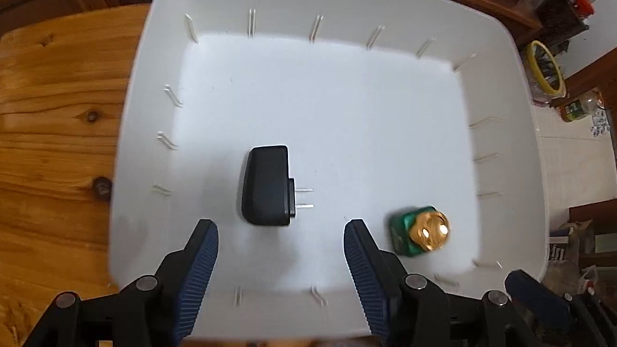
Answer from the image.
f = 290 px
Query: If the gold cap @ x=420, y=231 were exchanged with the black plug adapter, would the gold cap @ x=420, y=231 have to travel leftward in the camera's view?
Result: yes
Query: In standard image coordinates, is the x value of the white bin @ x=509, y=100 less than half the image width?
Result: no
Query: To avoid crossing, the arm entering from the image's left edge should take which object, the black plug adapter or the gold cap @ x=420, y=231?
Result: the black plug adapter
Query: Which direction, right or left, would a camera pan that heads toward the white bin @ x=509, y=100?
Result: right
